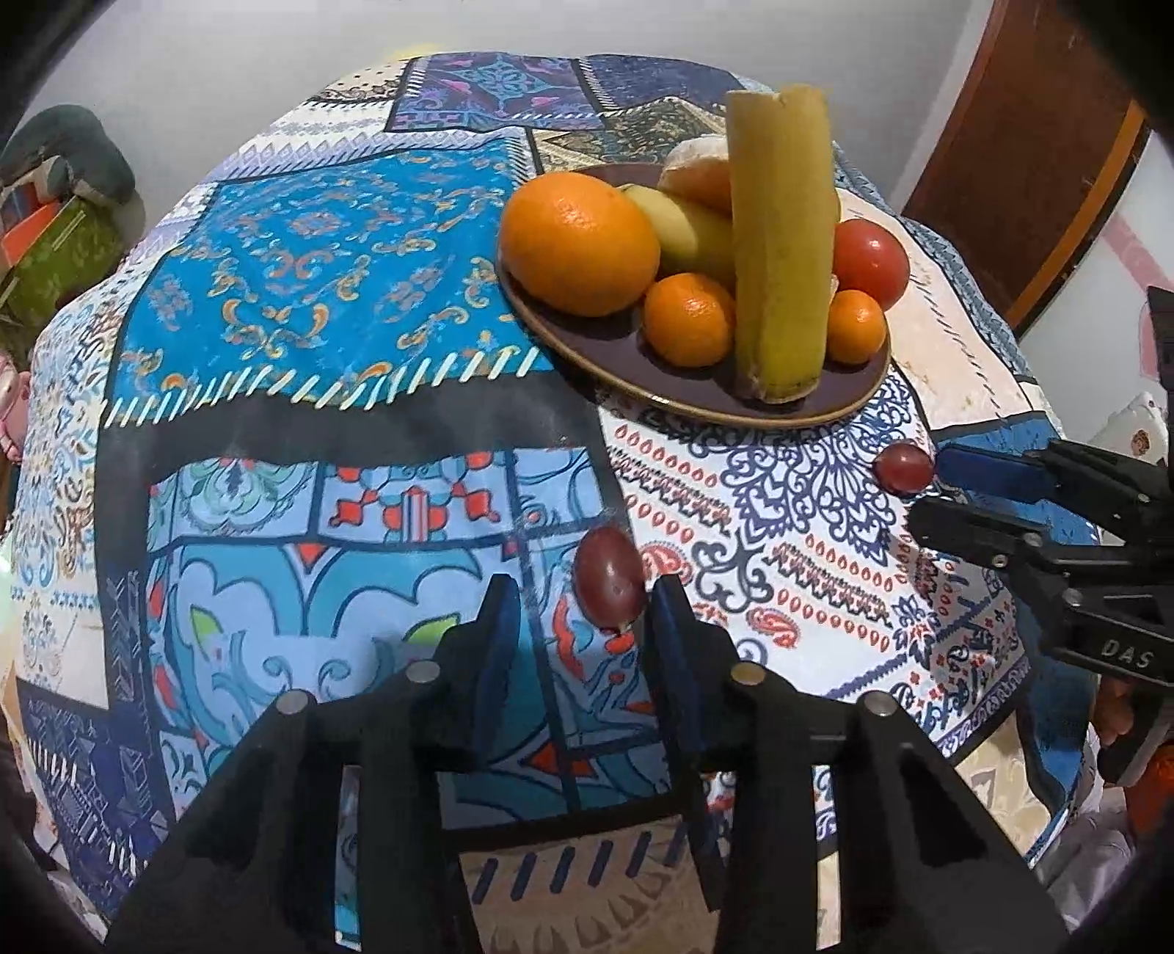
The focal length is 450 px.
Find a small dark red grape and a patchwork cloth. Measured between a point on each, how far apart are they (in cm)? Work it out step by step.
Small dark red grape: pixel (609, 571), depth ≈ 11.7 cm
Patchwork cloth: pixel (295, 435), depth ≈ 13.5 cm
Difference in the image plane ≈ 11.6 cm
Depth difference = 13.5 - 11.7 = 1.8 cm
Total distance = √(difference in the image plane² + depth difference²) = √(11.6² + 1.8²) = 11.7 cm
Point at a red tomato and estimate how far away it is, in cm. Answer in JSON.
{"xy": [870, 263], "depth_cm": 16.0}
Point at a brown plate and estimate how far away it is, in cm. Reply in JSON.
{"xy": [609, 349], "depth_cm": 16.2}
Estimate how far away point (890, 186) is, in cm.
146.3
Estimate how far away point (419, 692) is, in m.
0.070
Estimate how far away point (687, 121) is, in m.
0.315
